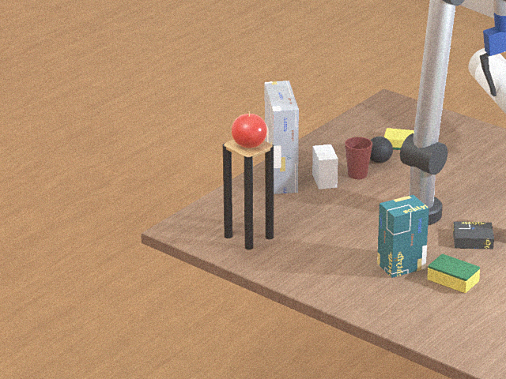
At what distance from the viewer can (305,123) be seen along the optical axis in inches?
238.54

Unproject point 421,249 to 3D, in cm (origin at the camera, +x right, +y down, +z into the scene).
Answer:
(37.2, 13.3, 356.6)

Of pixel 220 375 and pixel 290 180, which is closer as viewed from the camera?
pixel 290 180

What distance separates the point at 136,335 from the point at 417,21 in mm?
2562

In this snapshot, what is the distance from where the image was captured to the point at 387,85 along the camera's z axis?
633.9 centimetres

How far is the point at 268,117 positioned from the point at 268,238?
0.337 metres

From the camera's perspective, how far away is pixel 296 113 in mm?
3794

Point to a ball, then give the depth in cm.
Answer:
[381,149], 398.5 cm

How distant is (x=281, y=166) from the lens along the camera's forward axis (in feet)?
12.658

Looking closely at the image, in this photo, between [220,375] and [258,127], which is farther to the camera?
[220,375]

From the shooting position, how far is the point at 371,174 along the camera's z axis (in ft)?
13.043

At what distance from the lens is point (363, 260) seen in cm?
363.1

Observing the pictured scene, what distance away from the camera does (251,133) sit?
3.546 metres

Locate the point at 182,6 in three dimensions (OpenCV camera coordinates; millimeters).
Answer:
(-308, -796, 7038)

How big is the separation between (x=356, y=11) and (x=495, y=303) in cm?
365.2

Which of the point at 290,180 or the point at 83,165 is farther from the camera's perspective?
the point at 83,165

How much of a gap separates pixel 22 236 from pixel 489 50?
2.075 metres

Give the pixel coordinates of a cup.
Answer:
[358, 156]

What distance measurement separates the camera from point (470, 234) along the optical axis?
3670 millimetres
